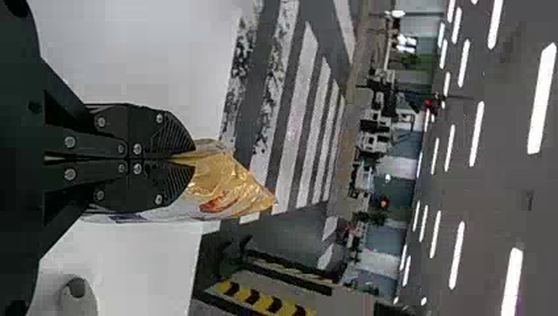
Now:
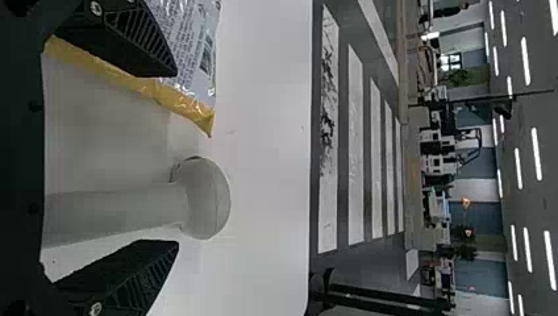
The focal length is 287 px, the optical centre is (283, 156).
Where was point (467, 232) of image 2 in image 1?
[382, 203]
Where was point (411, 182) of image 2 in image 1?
[344, 155]
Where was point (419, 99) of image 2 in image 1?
[368, 80]
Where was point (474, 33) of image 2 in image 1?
[433, 21]
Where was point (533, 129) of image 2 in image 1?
[453, 126]
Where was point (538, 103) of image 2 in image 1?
[462, 105]
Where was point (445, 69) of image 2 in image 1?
[400, 49]
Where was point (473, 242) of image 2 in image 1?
[385, 211]
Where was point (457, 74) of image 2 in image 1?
[409, 59]
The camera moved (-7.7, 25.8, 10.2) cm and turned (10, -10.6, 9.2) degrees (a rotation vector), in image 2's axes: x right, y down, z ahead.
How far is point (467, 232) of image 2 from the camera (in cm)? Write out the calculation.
Match in image 1: (382, 203)
Lens distortion: small
With the camera's turn undone = (382, 203) rotated by (-10, 10.6, -9.2) degrees = (464, 240)
Disparity in y = 240 - 232 = 8 px, too small to triangulate
Estimated depth ≈ 1163.8 cm
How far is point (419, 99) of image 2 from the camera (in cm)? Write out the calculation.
Match in image 1: (368, 80)
Lens distortion: small
With the camera's turn undone = (368, 80) rotated by (-10, 10.6, -9.2) degrees = (415, 111)
Disparity in y = 111 - 99 = 12 px
Pixels from centre = 111 - 156 = -45 px
Depth = (focal length · move down - pixels from centre · move ahead) / disparity = (287 · 25.8 - (-45) · 10.2) / 12 = (7404.6 - (-459)) / 12 = 7863.6 / 12 = 655.3 cm
